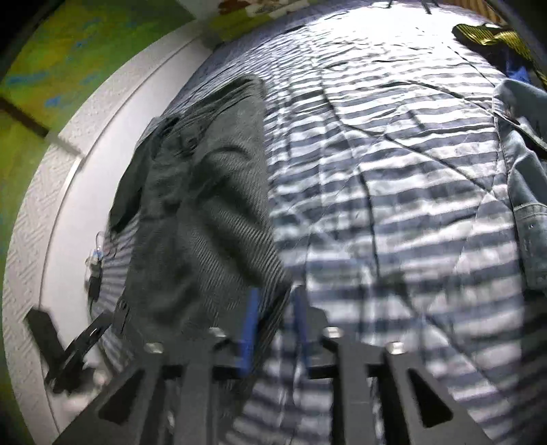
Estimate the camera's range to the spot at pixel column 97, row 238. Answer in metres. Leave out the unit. 0.567
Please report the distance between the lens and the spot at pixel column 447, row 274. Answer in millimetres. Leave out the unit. 86
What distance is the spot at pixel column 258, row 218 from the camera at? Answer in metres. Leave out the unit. 0.142
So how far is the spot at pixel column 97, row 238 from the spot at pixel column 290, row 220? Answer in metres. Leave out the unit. 0.760
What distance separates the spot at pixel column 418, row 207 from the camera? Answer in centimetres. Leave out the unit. 10.7
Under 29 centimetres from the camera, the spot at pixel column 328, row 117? Yep
